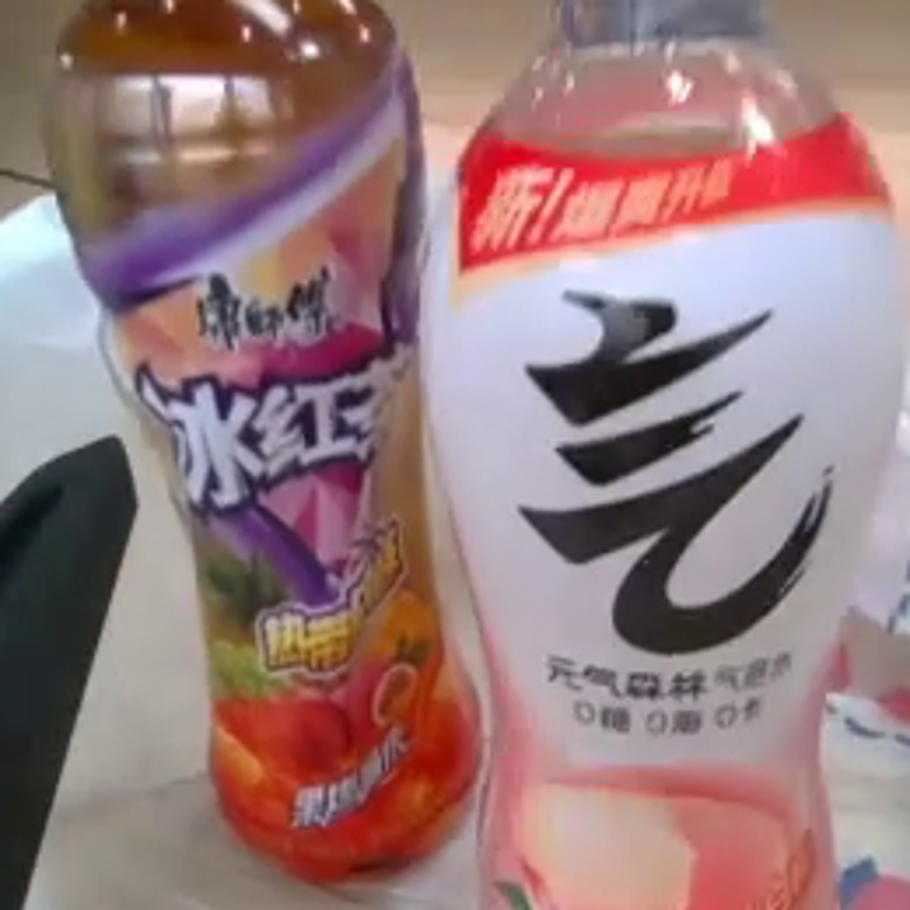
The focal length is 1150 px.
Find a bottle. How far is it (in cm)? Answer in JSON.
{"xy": [670, 320], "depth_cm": 12.0}
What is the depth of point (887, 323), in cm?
13.1
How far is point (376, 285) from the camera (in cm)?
18.6
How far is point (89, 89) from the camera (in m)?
0.173
